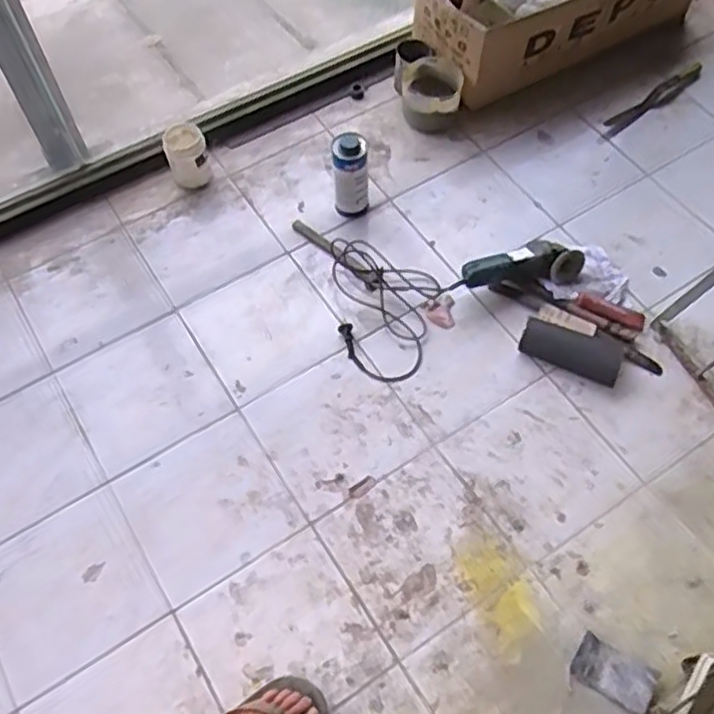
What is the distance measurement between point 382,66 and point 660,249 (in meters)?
0.95

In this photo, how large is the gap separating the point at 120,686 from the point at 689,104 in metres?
2.09

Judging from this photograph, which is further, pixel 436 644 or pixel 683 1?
pixel 683 1

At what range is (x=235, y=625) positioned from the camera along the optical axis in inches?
53.69

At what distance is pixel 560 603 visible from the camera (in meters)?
1.38

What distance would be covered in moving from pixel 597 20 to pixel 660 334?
3.153 feet

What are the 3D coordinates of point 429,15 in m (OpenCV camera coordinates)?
(0.199, -0.936, 1.957)

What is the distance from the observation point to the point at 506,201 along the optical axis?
6.334ft

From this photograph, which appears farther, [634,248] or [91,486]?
[634,248]

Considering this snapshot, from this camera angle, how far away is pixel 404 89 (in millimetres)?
2054

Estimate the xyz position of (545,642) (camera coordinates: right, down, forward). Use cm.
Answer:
(34.7, 52.6, 131.5)

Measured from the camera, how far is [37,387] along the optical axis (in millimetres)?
1670

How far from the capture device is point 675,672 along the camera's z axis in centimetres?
130.3

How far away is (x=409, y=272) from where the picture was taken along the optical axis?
5.818 ft

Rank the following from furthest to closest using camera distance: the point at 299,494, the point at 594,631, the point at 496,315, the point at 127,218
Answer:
the point at 127,218, the point at 496,315, the point at 299,494, the point at 594,631

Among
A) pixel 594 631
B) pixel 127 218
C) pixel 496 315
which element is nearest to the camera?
pixel 594 631

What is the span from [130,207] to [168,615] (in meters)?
1.10

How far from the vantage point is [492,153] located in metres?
2.00

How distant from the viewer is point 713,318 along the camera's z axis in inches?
66.24

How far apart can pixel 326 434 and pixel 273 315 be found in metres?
0.36

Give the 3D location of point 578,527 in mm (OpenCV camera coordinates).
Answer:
(450, 346, 1450)

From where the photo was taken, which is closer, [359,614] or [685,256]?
[359,614]

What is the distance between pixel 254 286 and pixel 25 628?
90.8 cm
